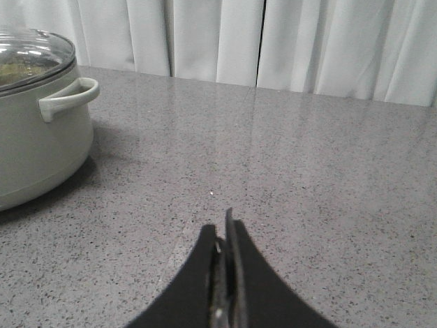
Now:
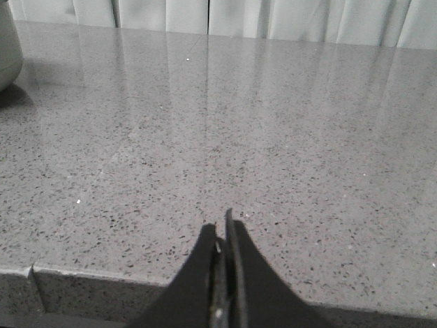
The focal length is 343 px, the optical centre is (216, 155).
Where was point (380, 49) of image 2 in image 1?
[431, 111]
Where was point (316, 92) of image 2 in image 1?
[360, 176]
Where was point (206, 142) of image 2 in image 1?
hidden
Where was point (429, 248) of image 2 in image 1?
out of view
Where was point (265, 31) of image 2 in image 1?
[312, 87]
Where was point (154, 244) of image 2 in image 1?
out of view
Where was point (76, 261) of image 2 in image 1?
out of view
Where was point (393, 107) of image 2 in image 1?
out of view
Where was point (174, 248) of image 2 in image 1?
out of view
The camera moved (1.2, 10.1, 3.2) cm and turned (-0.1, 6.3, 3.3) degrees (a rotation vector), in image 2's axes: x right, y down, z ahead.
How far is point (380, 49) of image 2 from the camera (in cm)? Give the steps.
Same point in image 1: (431, 111)
Lens distortion: small
With the camera's turn undone = (431, 111) rotated by (0.1, -6.3, -3.3) degrees = (379, 102)
Shift in y = 102 − 49 = 53 px
Pixels from centre = 102 − 155 = -53 px
Depth = (focal length × move down − pixels from centre × move ahead) ÷ shift = (343 × 10.1 − (-53) × 3.2) ÷ 53 = (3464.3 − (-169.6)) ÷ 53 = 3633.9 ÷ 53 = 68.6 cm
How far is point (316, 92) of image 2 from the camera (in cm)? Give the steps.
Same point in image 1: (360, 176)
Lens distortion: small
With the camera's turn undone = (360, 176) rotated by (0.1, -6.3, -3.3) degrees = (318, 168)
Shift in y = 168 − 92 = 76 px
Pixels from centre = 168 − 155 = 13 px
Depth = (focal length × move down − pixels from centre × move ahead) ÷ shift = (343 × 10.1 − 13 × 3.2) ÷ 76 = (3464.3 − 41.6) ÷ 76 = 3422.7 ÷ 76 = 45.0 cm
